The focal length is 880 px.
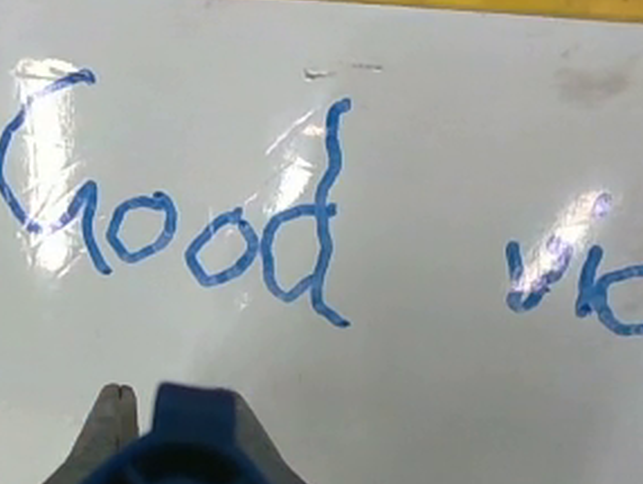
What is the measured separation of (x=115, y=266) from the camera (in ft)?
0.646

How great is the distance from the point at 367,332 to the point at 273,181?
0.038 metres

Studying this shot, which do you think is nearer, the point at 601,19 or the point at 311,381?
the point at 601,19

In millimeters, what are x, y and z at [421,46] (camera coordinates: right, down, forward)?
(19, -38, 181)

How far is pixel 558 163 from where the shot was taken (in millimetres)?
183

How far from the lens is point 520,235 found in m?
0.186

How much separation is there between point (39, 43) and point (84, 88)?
0.014m

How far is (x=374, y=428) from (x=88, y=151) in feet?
0.290

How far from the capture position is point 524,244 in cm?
18.6

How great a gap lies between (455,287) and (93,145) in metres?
0.084

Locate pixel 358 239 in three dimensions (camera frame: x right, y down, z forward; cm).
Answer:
(0.7, 0.0, 19.0)

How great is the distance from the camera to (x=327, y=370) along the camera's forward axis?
0.196 metres

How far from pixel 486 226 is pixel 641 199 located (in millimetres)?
29

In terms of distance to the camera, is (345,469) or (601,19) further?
(345,469)

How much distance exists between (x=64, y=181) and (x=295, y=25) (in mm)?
61

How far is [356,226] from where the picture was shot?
0.622ft

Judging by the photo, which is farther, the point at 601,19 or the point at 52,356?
the point at 52,356

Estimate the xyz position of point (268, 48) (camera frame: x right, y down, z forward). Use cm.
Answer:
(-1.1, -3.9, 18.4)

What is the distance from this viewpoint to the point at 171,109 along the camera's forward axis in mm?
189

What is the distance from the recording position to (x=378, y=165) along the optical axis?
0.186 meters

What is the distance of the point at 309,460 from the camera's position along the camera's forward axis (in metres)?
0.201
